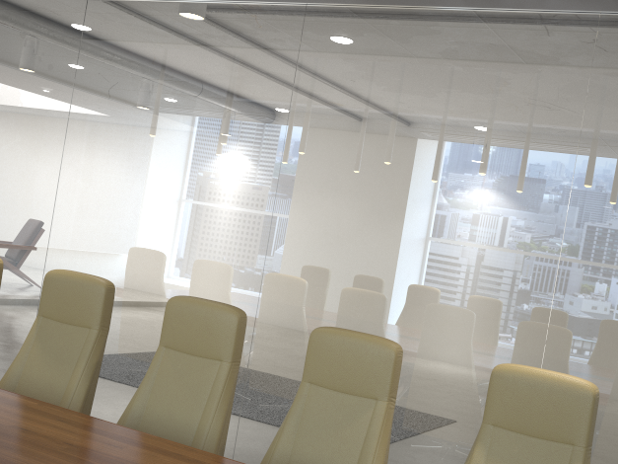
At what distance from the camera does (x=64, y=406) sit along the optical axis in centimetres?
428

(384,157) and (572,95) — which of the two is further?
(384,157)

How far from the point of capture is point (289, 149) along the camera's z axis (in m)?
6.02

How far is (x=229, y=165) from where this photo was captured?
6.25 m

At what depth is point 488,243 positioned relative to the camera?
5285 millimetres

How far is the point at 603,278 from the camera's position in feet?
16.2

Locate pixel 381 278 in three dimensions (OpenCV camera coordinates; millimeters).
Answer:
(470, 302, 5605)

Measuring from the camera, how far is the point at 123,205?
263 inches

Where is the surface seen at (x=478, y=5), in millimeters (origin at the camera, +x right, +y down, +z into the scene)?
(1054, -1405, 5417)

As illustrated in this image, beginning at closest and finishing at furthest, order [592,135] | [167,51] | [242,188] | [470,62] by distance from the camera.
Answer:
[592,135], [470,62], [242,188], [167,51]

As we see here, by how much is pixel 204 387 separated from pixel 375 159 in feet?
7.40

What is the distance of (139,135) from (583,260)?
3.43m

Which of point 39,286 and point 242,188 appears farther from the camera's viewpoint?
point 39,286

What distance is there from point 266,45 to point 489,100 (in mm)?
1701

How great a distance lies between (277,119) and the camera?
240 inches

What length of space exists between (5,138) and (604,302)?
4.97 meters

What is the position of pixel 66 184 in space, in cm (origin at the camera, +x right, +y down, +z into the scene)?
(-190, -37, 698)

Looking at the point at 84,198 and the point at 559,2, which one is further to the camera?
the point at 84,198

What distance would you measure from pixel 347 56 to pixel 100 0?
2273 millimetres

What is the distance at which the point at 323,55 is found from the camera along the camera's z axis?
5.95 m

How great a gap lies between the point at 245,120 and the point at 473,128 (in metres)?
1.68

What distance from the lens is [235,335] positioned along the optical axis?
402 centimetres

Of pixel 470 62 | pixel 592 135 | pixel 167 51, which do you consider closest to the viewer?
pixel 592 135
